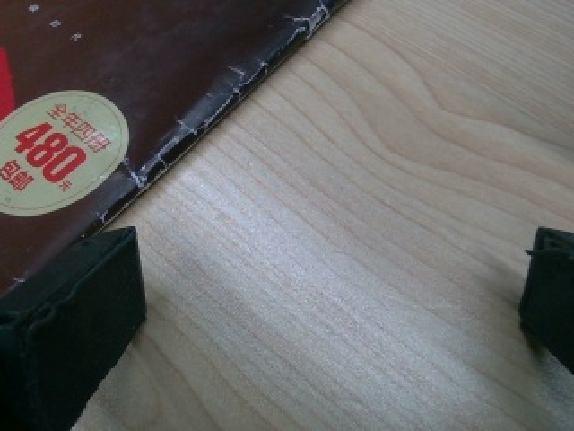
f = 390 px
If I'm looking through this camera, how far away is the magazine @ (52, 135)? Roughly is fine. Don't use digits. twelve centimetres
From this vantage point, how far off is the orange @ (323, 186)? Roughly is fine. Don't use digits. no orange in view
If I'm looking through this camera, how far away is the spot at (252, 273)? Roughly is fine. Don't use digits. ten centimetres
